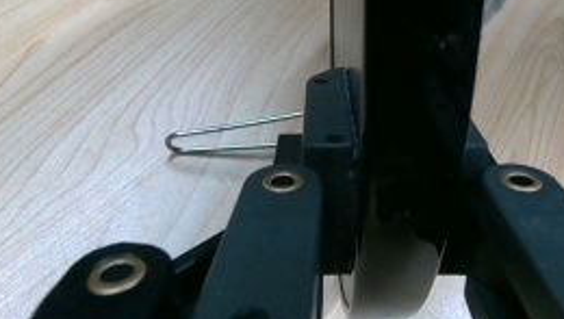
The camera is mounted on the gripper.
| true distance point (90, 224) to point (328, 148) | 141 millimeters. |
| true distance point (562, 57) to point (560, 85) | 30 millimeters. |
| true distance point (170, 126) to point (96, 37) | 70 millimeters. |
| point (560, 85) observed depth | 273 millimeters. |
| point (90, 224) depth value | 194 millimeters. |
| point (96, 37) camera distance | 250 millimeters. |
| sensor-to-point (411, 278) distance | 85 millimeters. |
